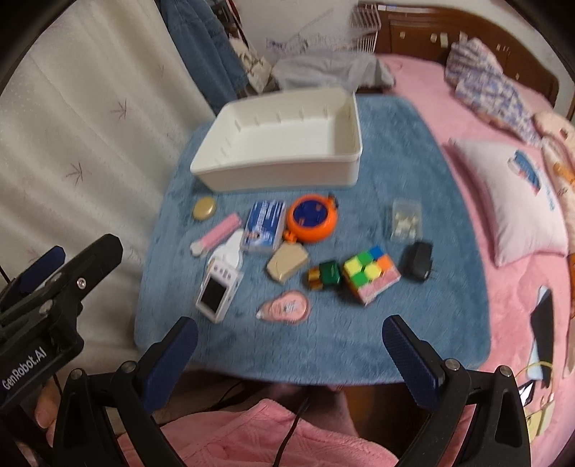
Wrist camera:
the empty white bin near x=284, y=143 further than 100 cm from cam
No
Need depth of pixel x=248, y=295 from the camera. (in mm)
Somewhere near 349 mm.
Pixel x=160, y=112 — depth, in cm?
The depth is 49.4 cm.
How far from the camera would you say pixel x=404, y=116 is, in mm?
Somewhere near 417 mm.
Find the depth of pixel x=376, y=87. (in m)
Somewhere near 0.740 m.
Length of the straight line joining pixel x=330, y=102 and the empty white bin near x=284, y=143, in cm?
The distance is about 15.0 cm.
